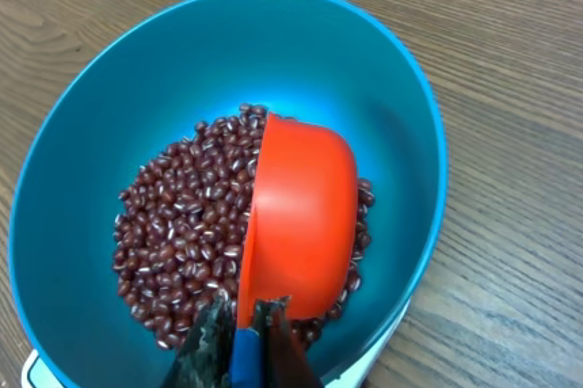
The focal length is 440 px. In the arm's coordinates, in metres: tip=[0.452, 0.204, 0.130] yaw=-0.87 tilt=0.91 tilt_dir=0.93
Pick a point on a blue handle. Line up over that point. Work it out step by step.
Blue handle: pixel (246, 365)
Going straight down, the gripper lands at: (316, 353)
Error right in the image ≈ 0.006 m (measured parallel to the ground, though from here the point appears left of the landing spot)
Error up in the image ≈ -0.009 m
Image right, in the arm's axes = (cos(yaw), sin(yaw)) = (cos(-0.87), sin(-0.87)) = (0.645, -0.764)
Image up, in the arm's axes = (-sin(yaw), cos(yaw)) = (0.764, 0.645)
Move = error right × image right + error up × image up = 0.006 × (0.645, -0.764) + (-0.009) × (0.764, 0.645) = (-0.003, -0.010) m
Goal = tip + move = (0.452, 0.204) + (-0.003, -0.010) = (0.449, 0.194) m
Distance to move = √((-0.003)² + (-0.010)²) = 0.010 m
Lined up before moving (within 0.02 m)? 0.010 < 0.02, so yes
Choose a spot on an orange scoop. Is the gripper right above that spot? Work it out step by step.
Orange scoop: pixel (305, 189)
Going straight down, the gripper lands at: (316, 353)
Error right in the image ≈ 0.011 m (measured parallel to the ground, though from here the point appears left of the landing spot)
Error up in the image ≈ 0.035 m
Image right, in the arm's axes = (cos(yaw), sin(yaw)) = (cos(-0.87), sin(-0.87)) = (0.645, -0.764)
Image up, in the arm's axes = (-sin(yaw), cos(yaw)) = (0.764, 0.645)
Move = error right × image right + error up × image up = 0.011 × (0.645, -0.764) + 0.035 × (0.764, 0.645) = (0.034, 0.014) m
Goal = tip + move = (0.452, 0.204) + (0.034, 0.014) = (0.486, 0.218) m
Distance to move = √(0.034² + 0.014²) = 0.037 m
Lined up (within 0.02 m)? 0.037 ≥ 0.02, so no
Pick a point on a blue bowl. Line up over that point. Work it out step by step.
Blue bowl: pixel (275, 46)
Going straight down, the gripper lands at: (316, 353)
Error right in the image ≈ -0.009 m
Error up in the image ≈ 0.131 m
Image right, in the arm's axes = (cos(yaw), sin(yaw)) = (cos(-0.87), sin(-0.87)) = (0.645, -0.764)
Image up, in the arm's axes = (-sin(yaw), cos(yaw)) = (0.764, 0.645)
Move = error right × image right + error up × image up = -0.009 × (0.645, -0.764) + 0.131 × (0.764, 0.645) = (0.094, 0.091) m
Goal = tip + move = (0.452, 0.204) + (0.094, 0.091) = (0.546, 0.295) m
Distance to move = √(0.094² + 0.091²) = 0.131 m
Lined up before moving (within 0.02 m)? 0.131 ≥ 0.02, so no
